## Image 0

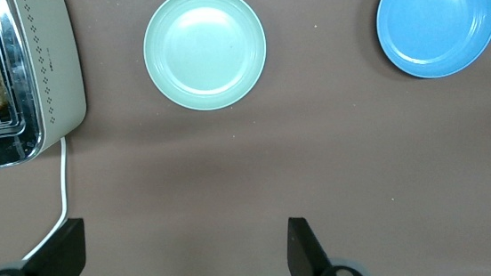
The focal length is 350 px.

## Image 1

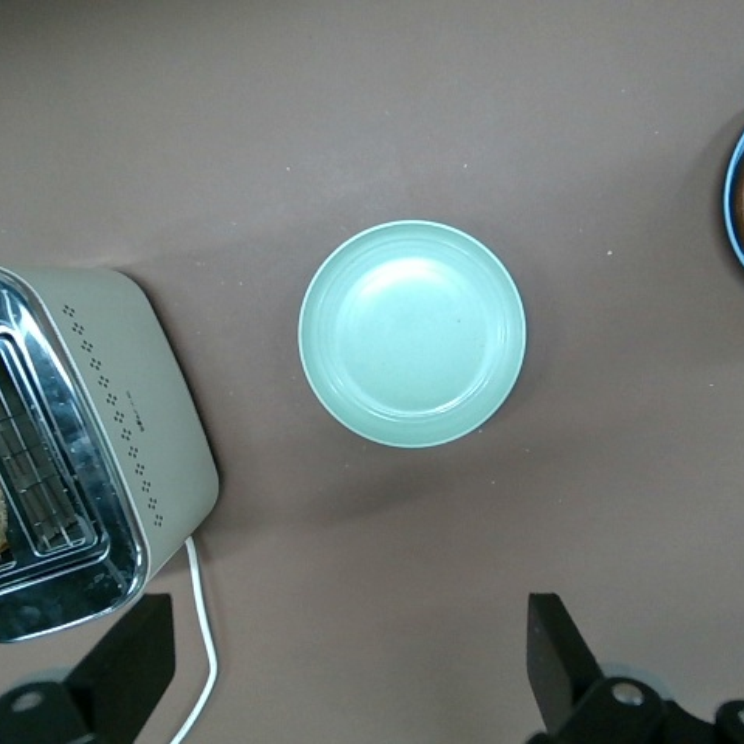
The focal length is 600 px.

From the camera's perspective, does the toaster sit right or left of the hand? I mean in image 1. left
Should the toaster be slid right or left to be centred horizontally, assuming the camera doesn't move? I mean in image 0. right
